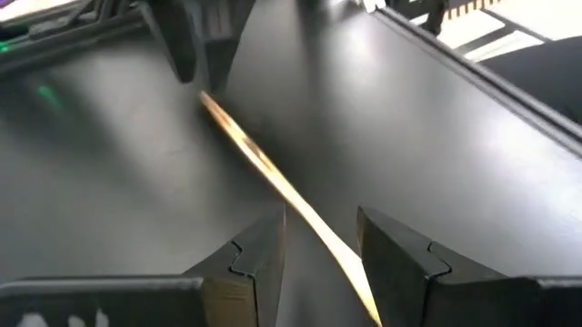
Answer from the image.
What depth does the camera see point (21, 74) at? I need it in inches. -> 10
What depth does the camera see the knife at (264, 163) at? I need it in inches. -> 7
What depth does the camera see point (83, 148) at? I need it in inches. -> 8
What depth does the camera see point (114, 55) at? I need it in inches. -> 10
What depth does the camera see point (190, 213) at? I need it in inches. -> 6
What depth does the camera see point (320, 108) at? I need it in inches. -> 8
